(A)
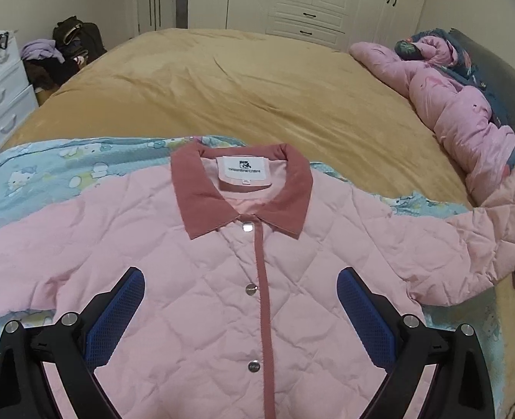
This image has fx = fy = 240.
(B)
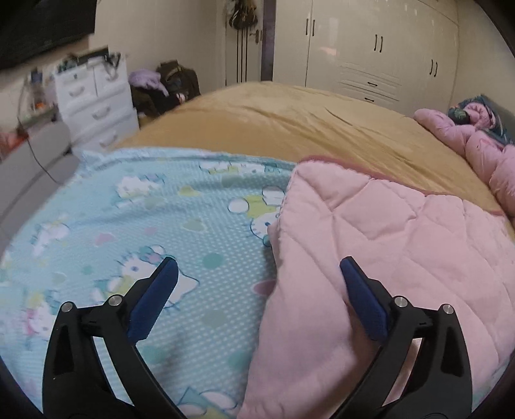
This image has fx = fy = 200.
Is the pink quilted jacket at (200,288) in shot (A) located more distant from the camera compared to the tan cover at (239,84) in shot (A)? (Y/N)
N
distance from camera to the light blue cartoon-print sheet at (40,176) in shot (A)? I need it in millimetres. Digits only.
338
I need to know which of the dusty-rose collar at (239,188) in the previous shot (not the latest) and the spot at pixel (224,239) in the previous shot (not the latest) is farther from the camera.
dusty-rose collar at (239,188) in the previous shot (not the latest)
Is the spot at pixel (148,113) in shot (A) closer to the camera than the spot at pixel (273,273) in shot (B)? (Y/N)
N
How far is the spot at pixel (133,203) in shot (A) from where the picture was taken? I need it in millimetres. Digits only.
321
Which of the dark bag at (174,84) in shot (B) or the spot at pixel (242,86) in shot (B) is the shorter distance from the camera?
spot at pixel (242,86) in shot (B)
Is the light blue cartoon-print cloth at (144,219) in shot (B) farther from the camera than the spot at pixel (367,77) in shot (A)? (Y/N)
N
